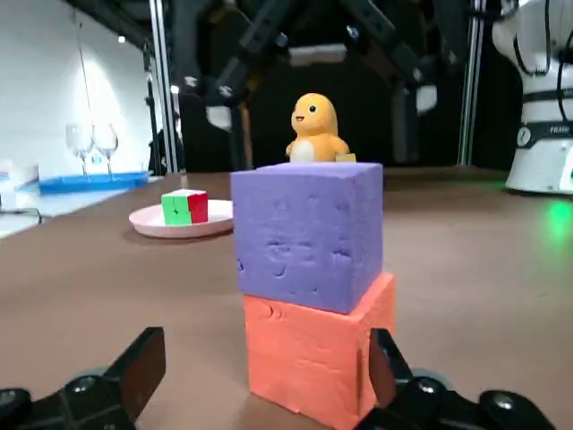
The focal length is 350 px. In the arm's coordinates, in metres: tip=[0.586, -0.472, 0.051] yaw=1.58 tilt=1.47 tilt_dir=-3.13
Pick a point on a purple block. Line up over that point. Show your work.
Purple block: at (308, 234)
Where the gripper would land: (275, 427)
Gap right in the image: about 0.019 m
Gap up in the image: about 0.005 m
Image right, in the arm's axes = (cos(yaw), sin(yaw)) = (cos(1.58), sin(1.58)) = (-0.009, 1.000)
Image up, in the arm's axes = (-sin(yaw), cos(yaw)) = (-1.000, -0.009)
Move = gap right * image right + gap up * image up = 0.019 * (-0.009, 1.000) + 0.005 * (-1.000, -0.009) = (-0.005, 0.019) m
Goal = tip + move = (0.586, -0.472) + (-0.005, 0.019) = (0.581, -0.453) m
Distance to move = sqrt((-0.005)^2 + 0.019^2) = 0.01965 m
Lined up to begin with (within 0.02 m)? 0.01965 < 0.02, so yes
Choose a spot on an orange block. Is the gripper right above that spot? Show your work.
Orange block: at (319, 353)
Where the gripper would land: (275, 427)
Gap right in the image: about 0.022 m
Gap up in the image: about 0.003 m
Image right, in the arm's axes = (cos(yaw), sin(yaw)) = (cos(1.58), sin(1.58)) = (-0.009, 1.000)
Image up, in the arm's axes = (-sin(yaw), cos(yaw)) = (-1.000, -0.009)
Move = gap right * image right + gap up * image up = 0.022 * (-0.009, 1.000) + 0.003 * (-1.000, -0.009) = (-0.003, 0.022) m
Goal = tip + move = (0.586, -0.472) + (-0.003, 0.022) = (0.583, -0.450) m
Distance to move = sqrt((-0.003)^2 + 0.022^2) = 0.022 m
Lined up (within 0.02 m)? 0.022 >= 0.02, so no
